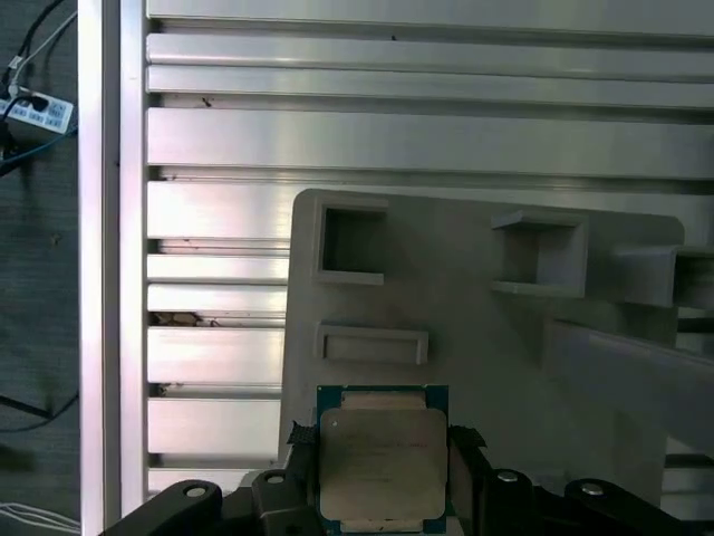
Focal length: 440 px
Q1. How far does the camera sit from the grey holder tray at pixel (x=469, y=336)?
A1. That's 24.0 centimetres.

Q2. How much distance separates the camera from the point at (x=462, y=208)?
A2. About 23.8 centimetres from the camera.

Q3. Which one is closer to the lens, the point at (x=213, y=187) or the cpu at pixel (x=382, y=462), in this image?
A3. The cpu at pixel (x=382, y=462), it seems.

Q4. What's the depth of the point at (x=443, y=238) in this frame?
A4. It's about 23.8 centimetres away.

